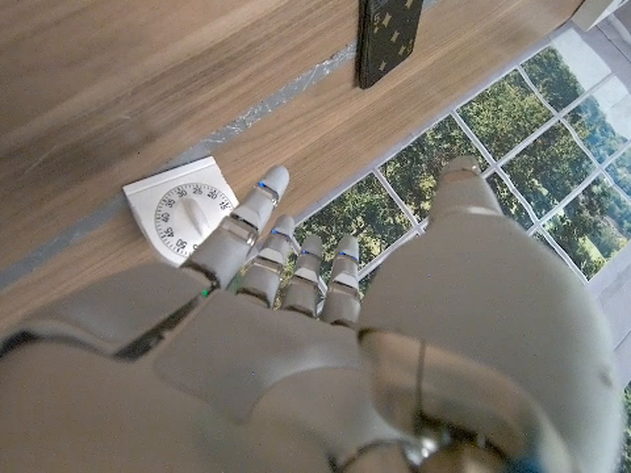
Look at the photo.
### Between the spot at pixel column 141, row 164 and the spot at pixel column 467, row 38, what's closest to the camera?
spot at pixel column 141, row 164

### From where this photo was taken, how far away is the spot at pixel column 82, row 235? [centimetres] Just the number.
25.8

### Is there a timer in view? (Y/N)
Y

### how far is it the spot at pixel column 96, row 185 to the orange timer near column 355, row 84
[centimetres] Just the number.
no orange timer in view

